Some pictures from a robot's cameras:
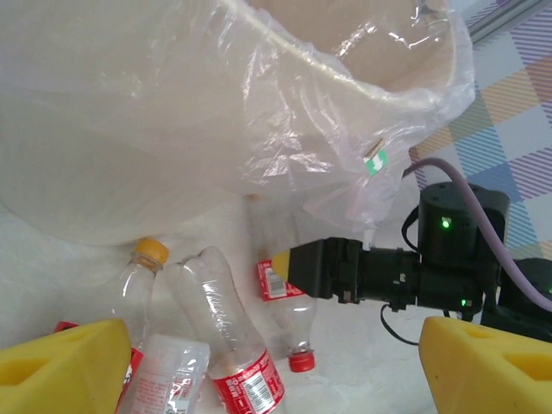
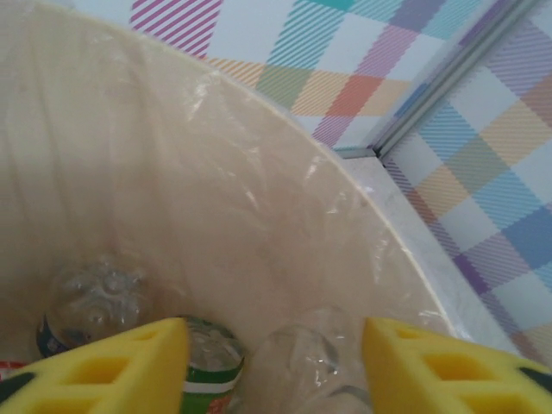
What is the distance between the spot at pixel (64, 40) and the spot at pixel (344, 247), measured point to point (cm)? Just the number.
13.6

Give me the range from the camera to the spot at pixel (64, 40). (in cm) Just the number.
12.9

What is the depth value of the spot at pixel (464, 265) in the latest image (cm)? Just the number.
71.5

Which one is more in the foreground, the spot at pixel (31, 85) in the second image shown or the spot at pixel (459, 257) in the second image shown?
spot at pixel (31, 85) in the second image shown

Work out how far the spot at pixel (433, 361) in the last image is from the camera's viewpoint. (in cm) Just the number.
6.9

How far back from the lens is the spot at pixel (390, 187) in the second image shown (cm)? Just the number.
71.1

